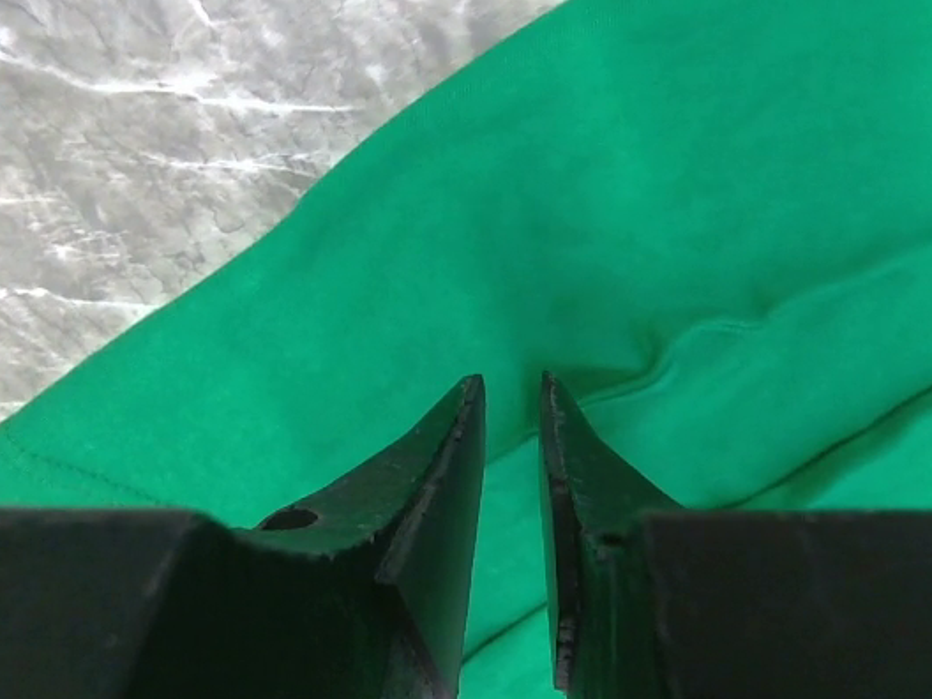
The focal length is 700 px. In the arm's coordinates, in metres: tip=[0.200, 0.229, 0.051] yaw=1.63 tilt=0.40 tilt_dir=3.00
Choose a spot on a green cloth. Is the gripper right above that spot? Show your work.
Green cloth: at (761, 191)
Spot straight below the gripper: (503, 313)
Offset right in the image ≈ 0.065 m
Offset up in the image ≈ 0.031 m
Image right, in the arm's axes = (cos(yaw), sin(yaw)) = (cos(1.63), sin(1.63)) = (-0.059, 0.998)
Image up, in the arm's axes = (-sin(yaw), cos(yaw)) = (-0.998, -0.059)
Move = offset right × image right + offset up × image up = 0.065 × (-0.059, 0.998) + 0.031 × (-0.998, -0.059) = (-0.035, 0.063) m
Target = tip + move = (0.200, 0.229) + (-0.035, 0.063) = (0.165, 0.292) m
Length of the move = √((-0.035)² + 0.063²) = 0.072 m
Lined up (within 0.02 m)? 0.072 ≥ 0.02, so no
